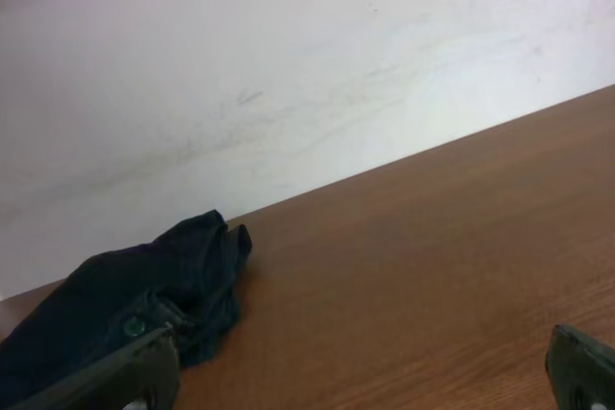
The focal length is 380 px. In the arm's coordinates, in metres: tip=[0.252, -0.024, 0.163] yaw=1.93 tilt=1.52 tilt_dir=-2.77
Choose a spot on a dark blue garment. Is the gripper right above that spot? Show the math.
Dark blue garment: at (101, 293)
Where the gripper would land: below the picture
Error right in the picture: about -0.331 m
Error up in the picture: about 0.247 m
Picture right, in the arm's axes = (cos(yaw), sin(yaw)) = (cos(1.93), sin(1.93)) = (-0.352, 0.936)
Picture up, in the arm's axes = (-sin(yaw), cos(yaw)) = (-0.936, -0.352)
Move = error right * picture right + error up * picture up = -0.331 * (-0.352, 0.936) + 0.247 * (-0.936, -0.352) = (-0.115, -0.397) m
Goal = tip + move = (0.252, -0.024) + (-0.115, -0.397) = (0.137, -0.421) m
Distance to move = sqrt((-0.115)^2 + (-0.397)^2) = 0.413 m
Lined up (within 0.02 m)? 0.413 >= 0.02, so no
